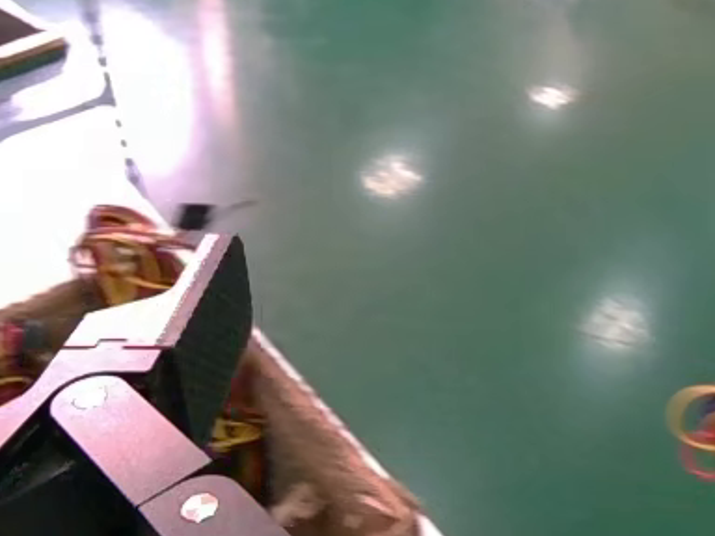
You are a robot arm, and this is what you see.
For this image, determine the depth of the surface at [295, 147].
about 236.4 cm
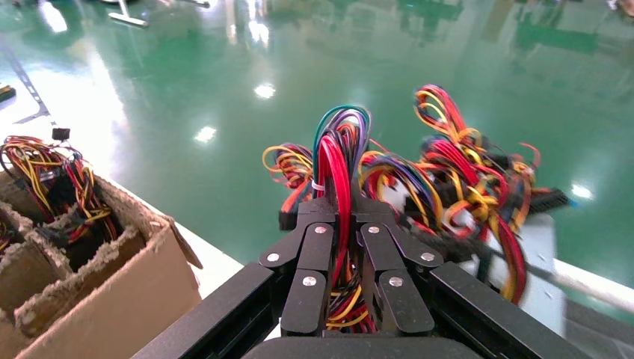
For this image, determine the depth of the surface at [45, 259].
about 41.4 cm
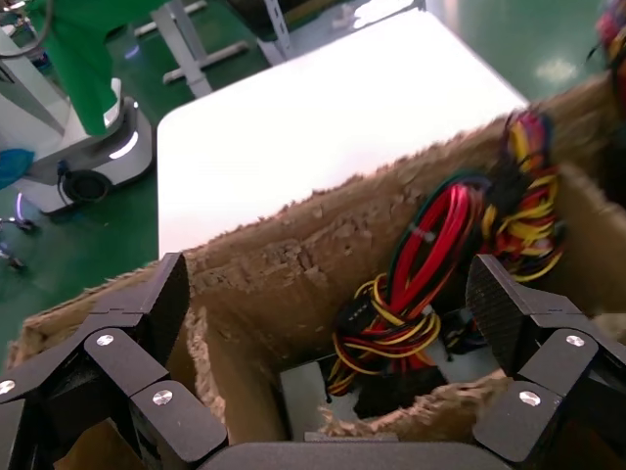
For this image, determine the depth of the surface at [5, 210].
about 208.0 cm
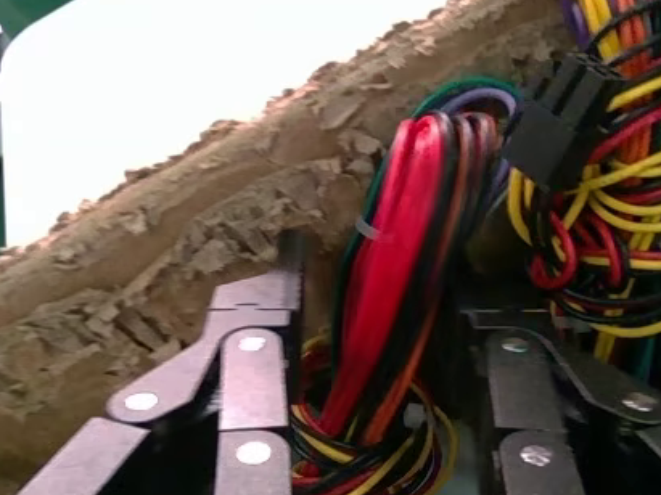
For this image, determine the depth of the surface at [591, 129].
about 12.5 cm
